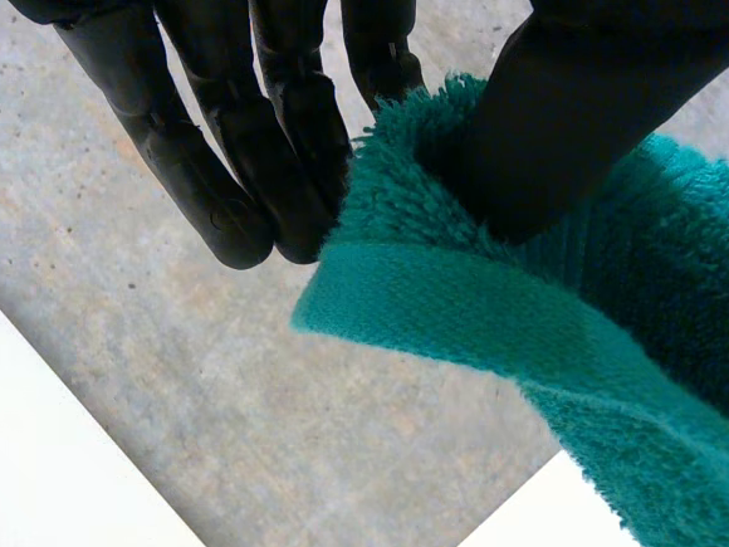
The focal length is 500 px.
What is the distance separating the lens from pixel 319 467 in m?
0.567

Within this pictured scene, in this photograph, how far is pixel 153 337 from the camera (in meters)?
0.548

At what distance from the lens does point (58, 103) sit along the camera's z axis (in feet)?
1.747

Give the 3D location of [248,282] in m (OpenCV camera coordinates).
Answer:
(-0.131, 0.010, 0.557)

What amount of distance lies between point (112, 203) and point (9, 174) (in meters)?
0.113

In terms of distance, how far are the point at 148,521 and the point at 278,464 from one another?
153 millimetres

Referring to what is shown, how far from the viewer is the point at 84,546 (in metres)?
0.534

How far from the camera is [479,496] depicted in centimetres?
58.2

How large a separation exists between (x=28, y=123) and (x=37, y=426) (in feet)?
1.084

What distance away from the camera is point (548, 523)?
509 mm

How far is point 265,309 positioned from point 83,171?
0.252m

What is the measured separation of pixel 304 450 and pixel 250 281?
204 millimetres

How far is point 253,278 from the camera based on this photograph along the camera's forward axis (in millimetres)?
558

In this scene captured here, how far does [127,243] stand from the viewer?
54.3 centimetres

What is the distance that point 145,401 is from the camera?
54.9cm

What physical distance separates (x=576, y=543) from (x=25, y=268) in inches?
25.05

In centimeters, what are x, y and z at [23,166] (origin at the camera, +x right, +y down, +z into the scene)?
(-37.3, -11.7, 53.0)

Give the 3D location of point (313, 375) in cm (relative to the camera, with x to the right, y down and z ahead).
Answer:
(-5.8, 11.6, 56.6)
